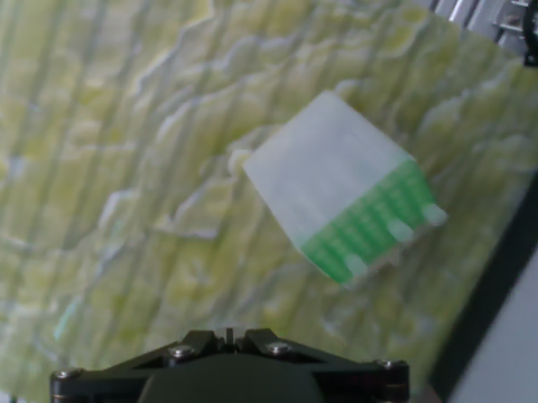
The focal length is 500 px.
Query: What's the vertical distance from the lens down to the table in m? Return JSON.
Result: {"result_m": 0.559}
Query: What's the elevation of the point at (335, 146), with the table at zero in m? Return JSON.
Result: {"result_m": 0.102}
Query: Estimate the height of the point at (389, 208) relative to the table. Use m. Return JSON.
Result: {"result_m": 0.135}
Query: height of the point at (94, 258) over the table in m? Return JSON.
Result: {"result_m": 0.000}
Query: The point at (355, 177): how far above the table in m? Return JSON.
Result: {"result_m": 0.135}
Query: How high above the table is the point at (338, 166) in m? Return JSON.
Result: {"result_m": 0.117}
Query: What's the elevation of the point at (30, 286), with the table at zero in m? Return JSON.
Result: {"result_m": 0.000}
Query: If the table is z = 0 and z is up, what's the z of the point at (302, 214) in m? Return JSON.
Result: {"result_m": 0.127}
